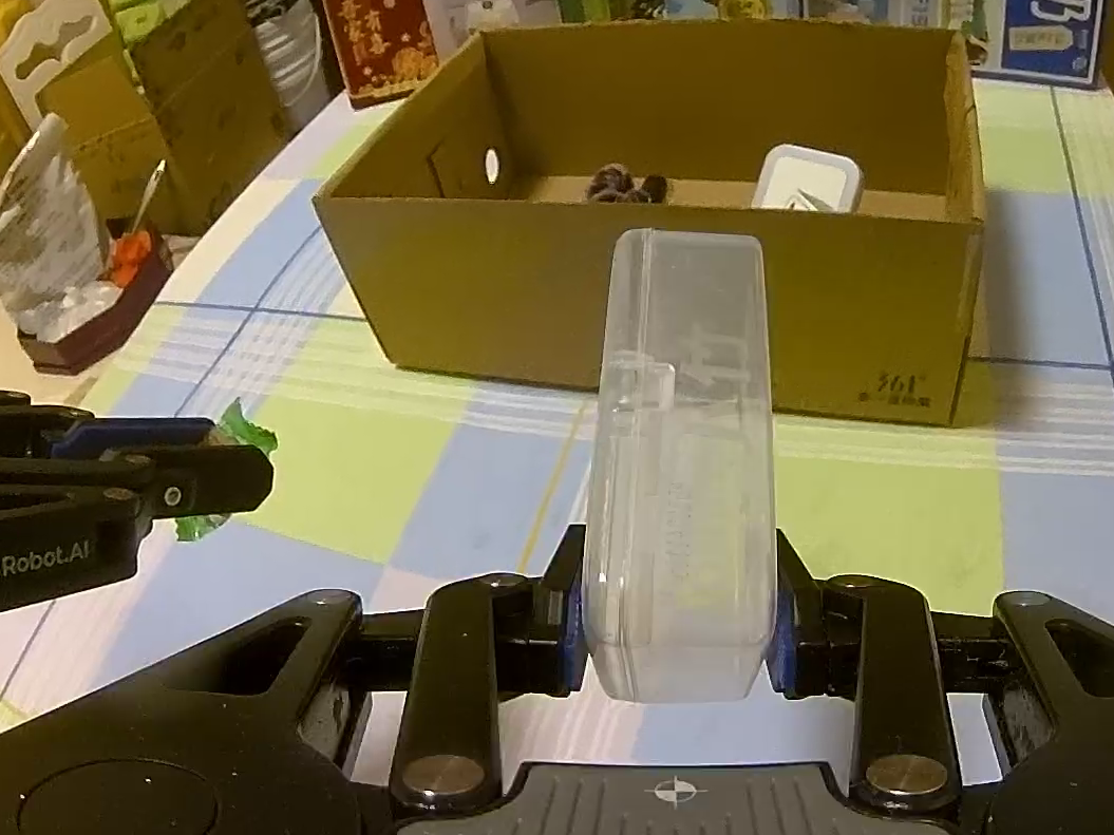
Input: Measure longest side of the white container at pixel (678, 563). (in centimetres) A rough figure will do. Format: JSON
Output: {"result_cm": 8}
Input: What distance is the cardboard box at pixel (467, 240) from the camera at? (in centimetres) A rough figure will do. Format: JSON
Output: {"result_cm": 38}
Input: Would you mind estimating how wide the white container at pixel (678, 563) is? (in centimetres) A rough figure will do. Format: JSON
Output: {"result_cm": 3}
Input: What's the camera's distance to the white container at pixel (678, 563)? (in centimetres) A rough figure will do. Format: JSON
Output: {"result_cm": 11}
